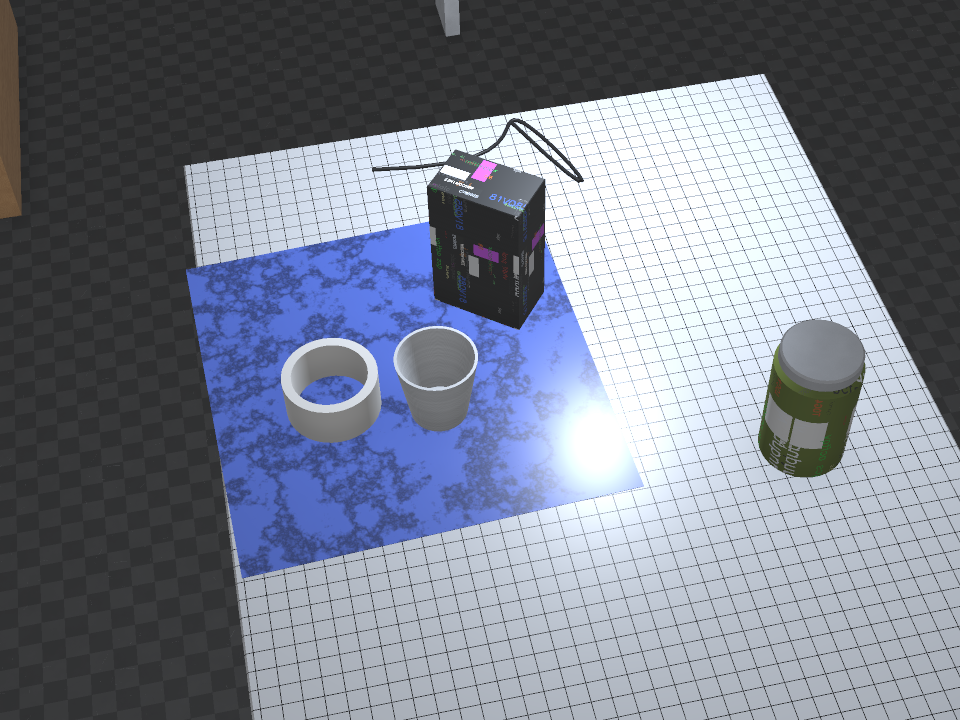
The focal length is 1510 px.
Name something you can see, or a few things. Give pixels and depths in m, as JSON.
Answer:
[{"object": "jar", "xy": [811, 398], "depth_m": 1.350}]

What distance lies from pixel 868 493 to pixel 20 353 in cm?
183.6

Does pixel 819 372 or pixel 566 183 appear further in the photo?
pixel 566 183

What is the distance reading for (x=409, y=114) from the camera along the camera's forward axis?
320.1 centimetres

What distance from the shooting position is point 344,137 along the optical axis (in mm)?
3159

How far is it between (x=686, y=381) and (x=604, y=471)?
0.142 meters

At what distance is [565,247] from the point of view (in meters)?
1.652

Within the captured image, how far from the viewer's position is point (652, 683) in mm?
1311

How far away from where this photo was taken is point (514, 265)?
1.503 meters

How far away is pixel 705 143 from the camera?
69.10 inches

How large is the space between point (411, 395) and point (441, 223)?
184 millimetres

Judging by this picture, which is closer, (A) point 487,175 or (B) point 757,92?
(A) point 487,175

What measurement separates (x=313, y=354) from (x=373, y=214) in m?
0.247

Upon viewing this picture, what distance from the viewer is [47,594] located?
2461 mm

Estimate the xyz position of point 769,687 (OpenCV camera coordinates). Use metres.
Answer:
(0.251, 0.284, 1.306)

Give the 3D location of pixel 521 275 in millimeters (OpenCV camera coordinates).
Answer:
(42, -85, 1518)

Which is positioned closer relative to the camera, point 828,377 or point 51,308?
point 828,377

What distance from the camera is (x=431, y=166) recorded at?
5.700 ft
